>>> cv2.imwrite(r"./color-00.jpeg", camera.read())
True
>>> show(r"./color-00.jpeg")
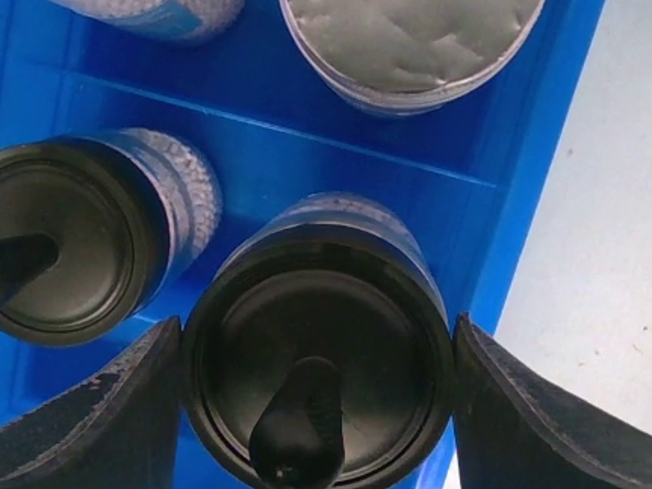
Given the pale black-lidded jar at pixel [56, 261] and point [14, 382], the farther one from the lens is point [14, 382].
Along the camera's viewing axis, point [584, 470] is 72 mm out.
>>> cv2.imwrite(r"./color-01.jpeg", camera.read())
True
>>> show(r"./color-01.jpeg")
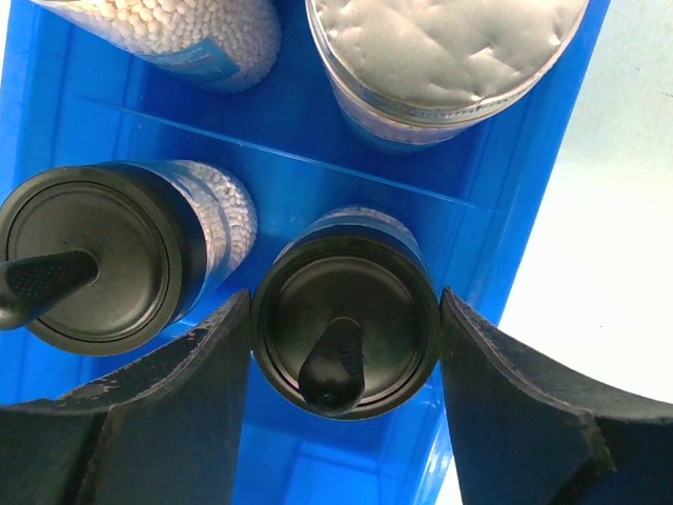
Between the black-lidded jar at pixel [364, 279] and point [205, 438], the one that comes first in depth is point [205, 438].
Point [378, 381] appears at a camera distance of 142 mm.
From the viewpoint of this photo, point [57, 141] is 184 mm away.
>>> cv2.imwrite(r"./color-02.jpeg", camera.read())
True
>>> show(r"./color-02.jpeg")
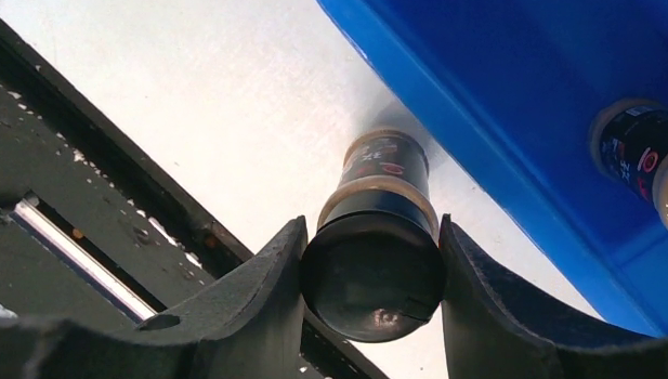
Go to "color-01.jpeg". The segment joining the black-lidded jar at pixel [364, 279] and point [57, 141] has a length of 139 mm.
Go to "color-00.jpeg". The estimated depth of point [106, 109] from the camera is 287 mm.
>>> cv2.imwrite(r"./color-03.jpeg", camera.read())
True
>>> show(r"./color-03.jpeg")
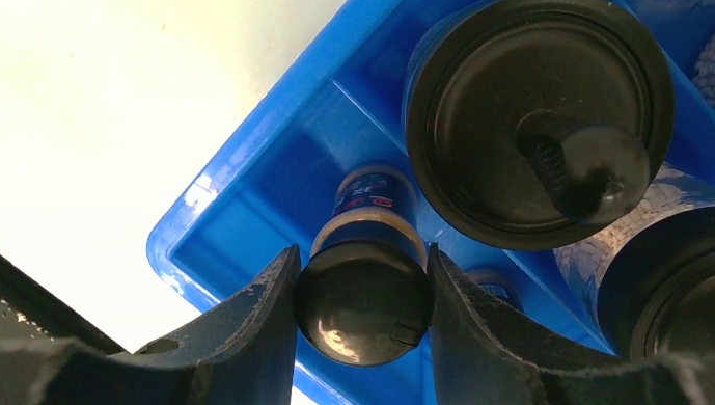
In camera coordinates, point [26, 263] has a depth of 270 mm.
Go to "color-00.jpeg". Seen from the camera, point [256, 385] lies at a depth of 140 mm.
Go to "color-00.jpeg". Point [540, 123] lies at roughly 207 mm from the camera.
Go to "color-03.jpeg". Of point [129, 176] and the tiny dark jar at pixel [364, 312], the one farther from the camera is point [129, 176].
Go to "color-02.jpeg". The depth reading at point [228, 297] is 88 mm.
